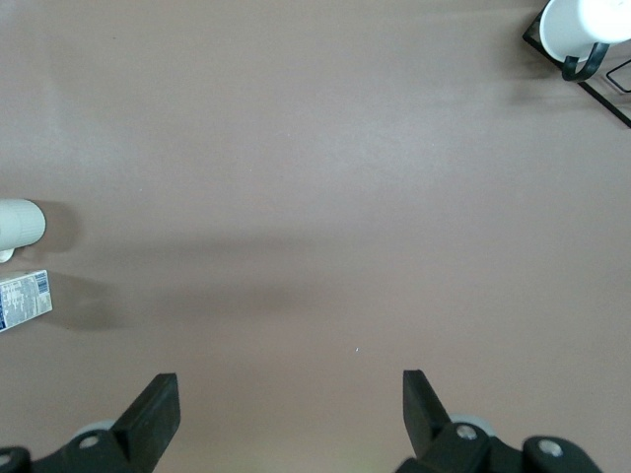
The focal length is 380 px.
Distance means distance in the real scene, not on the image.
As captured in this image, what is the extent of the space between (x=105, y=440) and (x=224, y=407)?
623 millimetres

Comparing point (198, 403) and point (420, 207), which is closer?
point (420, 207)

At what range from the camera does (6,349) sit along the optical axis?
2.176 ft

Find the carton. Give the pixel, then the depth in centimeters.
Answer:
(25, 298), 58.4 centimeters

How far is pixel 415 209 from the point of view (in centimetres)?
60.3

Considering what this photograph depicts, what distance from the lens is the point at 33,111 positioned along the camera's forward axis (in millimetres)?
598

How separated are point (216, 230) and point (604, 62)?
643 millimetres

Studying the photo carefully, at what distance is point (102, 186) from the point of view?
613 millimetres

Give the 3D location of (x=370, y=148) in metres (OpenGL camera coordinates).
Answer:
(0.081, 0.139, -0.591)

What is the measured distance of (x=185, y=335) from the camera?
2.128ft

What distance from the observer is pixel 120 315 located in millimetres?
647

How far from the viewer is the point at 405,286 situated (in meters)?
0.623

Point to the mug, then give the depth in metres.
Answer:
(19, 225), 0.569 metres

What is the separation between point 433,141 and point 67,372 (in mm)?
735

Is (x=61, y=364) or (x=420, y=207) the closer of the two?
(x=420, y=207)

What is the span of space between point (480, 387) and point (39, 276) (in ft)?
2.495

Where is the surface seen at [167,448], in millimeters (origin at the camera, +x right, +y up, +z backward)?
(-273, -381, -683)

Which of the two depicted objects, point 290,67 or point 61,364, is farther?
point 61,364

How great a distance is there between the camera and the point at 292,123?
0.589 meters
